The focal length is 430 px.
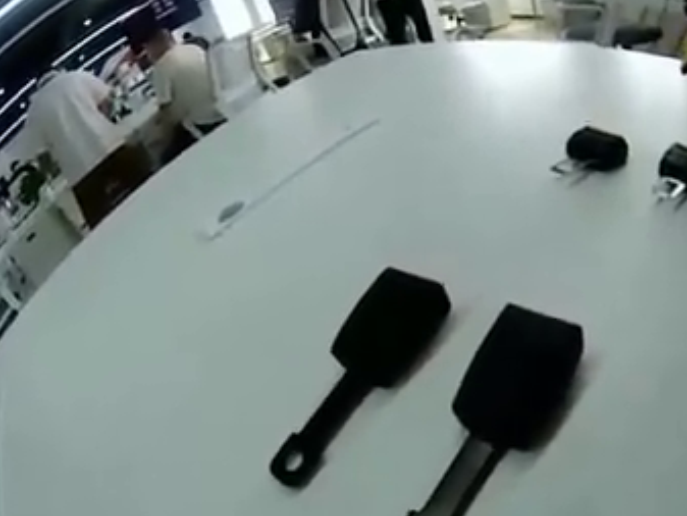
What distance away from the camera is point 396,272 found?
0.967 ft

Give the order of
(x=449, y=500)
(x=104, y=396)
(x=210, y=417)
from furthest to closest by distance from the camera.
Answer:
(x=104, y=396), (x=210, y=417), (x=449, y=500)

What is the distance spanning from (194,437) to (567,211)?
34.7 cm

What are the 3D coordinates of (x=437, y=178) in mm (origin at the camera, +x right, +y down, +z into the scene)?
(91, -82, 426)

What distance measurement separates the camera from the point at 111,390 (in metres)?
0.393

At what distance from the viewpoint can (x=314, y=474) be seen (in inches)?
9.33

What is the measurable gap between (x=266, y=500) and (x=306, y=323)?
0.468ft

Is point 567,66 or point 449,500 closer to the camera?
point 449,500

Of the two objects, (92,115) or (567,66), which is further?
(92,115)

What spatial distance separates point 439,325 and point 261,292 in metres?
0.179

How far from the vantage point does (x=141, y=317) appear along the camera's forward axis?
0.466 m

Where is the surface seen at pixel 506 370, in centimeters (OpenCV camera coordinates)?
(8.4, 5.7, 20.7)

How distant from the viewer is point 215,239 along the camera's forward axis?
519 millimetres

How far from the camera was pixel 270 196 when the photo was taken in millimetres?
542

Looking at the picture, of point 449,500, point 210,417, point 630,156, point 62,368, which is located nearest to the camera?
point 449,500

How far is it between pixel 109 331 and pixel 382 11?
2.991 m

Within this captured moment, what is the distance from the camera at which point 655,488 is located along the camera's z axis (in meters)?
0.148

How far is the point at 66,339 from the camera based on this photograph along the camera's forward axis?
1.762 ft

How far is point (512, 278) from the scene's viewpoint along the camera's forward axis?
0.952 feet

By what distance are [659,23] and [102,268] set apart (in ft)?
10.062

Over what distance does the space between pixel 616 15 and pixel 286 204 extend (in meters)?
2.843

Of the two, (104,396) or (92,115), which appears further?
(92,115)

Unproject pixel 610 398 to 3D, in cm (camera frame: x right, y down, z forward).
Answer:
(14.6, 7.4, 19.6)
